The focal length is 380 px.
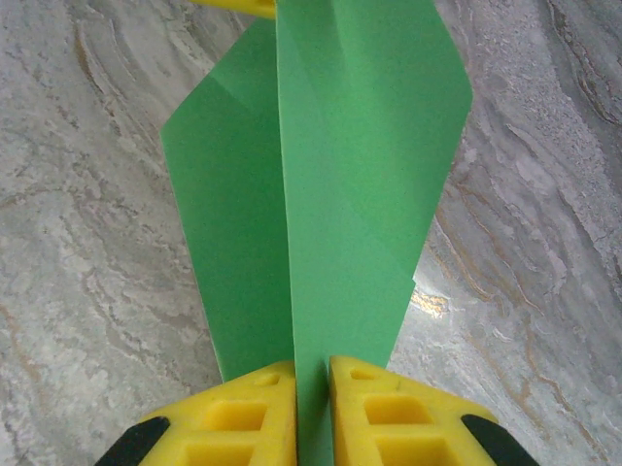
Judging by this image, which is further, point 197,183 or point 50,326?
point 197,183

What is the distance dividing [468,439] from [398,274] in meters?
0.079

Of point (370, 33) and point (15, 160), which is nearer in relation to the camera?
point (15, 160)

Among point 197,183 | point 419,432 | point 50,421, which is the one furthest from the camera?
point 197,183

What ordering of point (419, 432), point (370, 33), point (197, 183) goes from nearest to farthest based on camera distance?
point (419, 432) < point (197, 183) < point (370, 33)

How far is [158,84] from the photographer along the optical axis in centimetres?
12.6

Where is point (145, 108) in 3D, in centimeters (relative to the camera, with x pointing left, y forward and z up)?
(5.4, 12.2, 4.0)

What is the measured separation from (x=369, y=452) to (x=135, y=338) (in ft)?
0.239

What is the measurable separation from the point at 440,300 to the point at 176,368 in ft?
0.301

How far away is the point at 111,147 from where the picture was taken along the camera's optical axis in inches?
4.50

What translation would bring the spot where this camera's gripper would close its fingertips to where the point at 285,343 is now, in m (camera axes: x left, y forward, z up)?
(0.009, 0.016, 0.004)

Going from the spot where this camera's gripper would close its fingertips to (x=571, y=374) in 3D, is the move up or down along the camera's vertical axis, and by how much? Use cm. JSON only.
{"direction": "down", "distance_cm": 2.0}

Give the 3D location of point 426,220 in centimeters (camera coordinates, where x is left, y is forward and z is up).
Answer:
(-4.4, 14.6, 0.5)

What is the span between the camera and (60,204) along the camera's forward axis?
0.105 m

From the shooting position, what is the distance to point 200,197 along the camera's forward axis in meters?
0.117

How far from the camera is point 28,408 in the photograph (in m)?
0.089

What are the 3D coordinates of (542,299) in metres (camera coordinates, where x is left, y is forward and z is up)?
(-0.095, 0.155, -0.027)

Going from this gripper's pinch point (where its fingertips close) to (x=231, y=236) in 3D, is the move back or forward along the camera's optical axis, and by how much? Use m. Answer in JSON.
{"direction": "forward", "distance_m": 0.023}

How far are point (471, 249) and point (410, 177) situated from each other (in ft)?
0.125

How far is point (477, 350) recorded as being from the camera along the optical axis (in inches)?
5.39

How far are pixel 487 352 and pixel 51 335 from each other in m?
0.138

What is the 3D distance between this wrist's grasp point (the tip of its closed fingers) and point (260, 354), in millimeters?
21

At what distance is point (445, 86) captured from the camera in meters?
0.169

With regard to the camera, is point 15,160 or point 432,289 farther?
point 432,289

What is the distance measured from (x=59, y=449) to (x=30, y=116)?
0.296 ft

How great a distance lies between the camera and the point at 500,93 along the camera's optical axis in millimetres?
186

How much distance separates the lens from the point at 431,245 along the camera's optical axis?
5.67 inches
